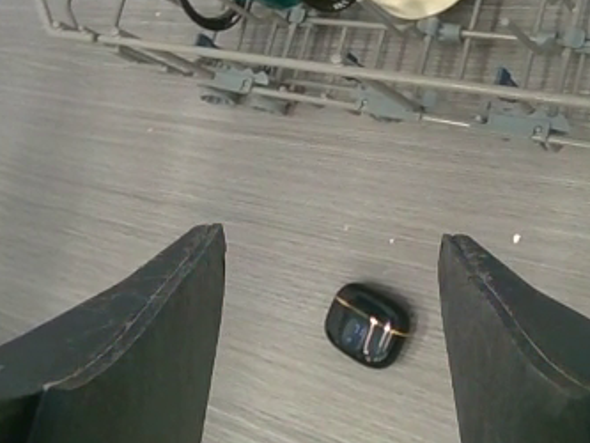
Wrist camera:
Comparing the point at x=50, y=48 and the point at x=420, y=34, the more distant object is the point at x=50, y=48.
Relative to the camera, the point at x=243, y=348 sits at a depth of 493 mm.
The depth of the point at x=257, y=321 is 489 mm.
